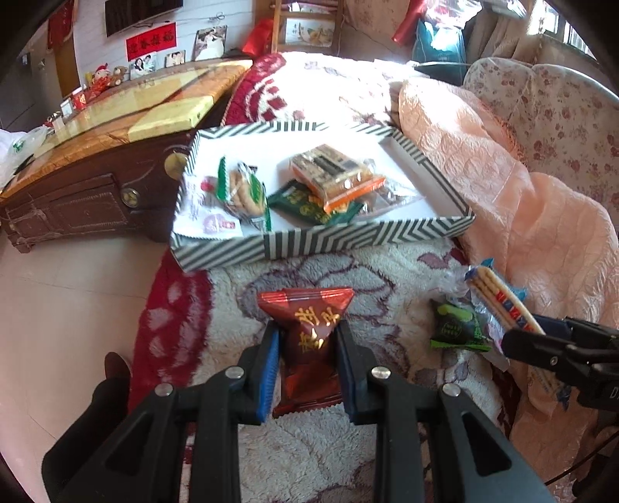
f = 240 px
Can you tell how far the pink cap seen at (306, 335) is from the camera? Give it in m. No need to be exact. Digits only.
Can't see any pink cap.
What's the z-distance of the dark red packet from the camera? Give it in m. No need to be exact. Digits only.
0.11
